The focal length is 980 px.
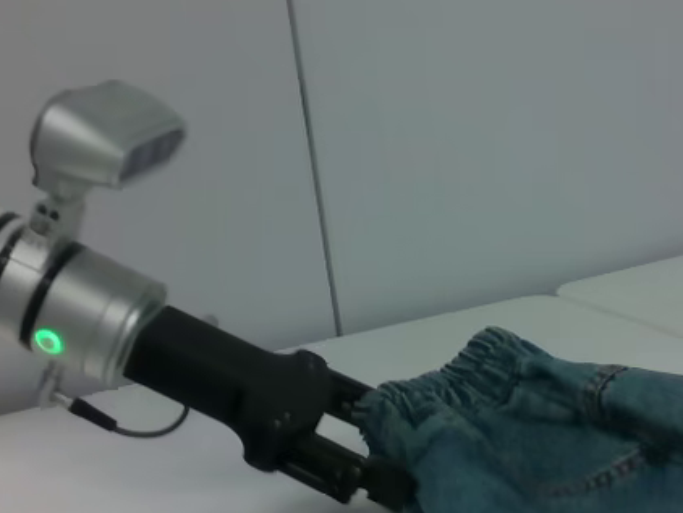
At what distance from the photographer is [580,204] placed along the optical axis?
2.845 feet

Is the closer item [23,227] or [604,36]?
[23,227]

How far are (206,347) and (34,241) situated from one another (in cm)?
8.7

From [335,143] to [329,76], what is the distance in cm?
5.2

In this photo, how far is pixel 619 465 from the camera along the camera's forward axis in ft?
1.56

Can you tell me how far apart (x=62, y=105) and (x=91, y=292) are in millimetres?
81

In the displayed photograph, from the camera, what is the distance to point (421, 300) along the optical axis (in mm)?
837

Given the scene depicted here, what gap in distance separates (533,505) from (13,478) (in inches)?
13.36

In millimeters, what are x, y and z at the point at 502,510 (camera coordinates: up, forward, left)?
(-115, 441, -73)

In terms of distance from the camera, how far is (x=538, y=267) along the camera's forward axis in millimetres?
868

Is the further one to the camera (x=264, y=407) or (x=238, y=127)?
(x=238, y=127)

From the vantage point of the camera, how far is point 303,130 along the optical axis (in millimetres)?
766

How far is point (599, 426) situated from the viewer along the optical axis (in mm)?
499

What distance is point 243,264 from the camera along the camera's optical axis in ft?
2.55

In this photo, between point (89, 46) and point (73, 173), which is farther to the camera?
point (89, 46)

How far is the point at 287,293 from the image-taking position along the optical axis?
0.80 meters

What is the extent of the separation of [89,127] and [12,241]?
0.207 feet

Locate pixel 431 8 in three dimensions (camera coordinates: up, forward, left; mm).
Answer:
(196, 777, -71)

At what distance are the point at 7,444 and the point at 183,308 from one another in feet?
0.53

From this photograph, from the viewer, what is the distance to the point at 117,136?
41.4 centimetres

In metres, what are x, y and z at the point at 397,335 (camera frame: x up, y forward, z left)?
(-0.065, 0.793, -0.045)
